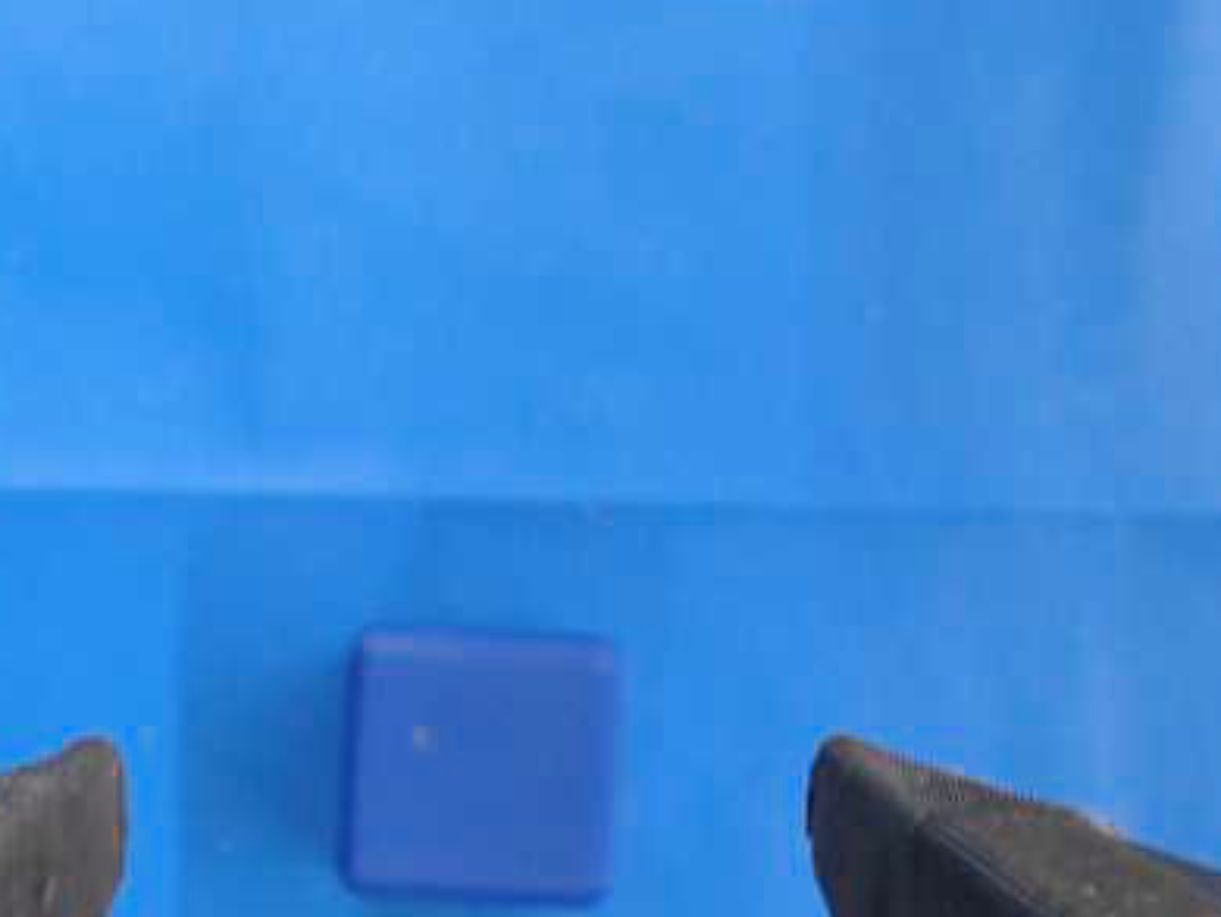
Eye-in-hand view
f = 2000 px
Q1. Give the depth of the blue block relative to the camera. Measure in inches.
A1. It's roughly 11 in from the lens.

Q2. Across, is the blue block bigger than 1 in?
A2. Yes

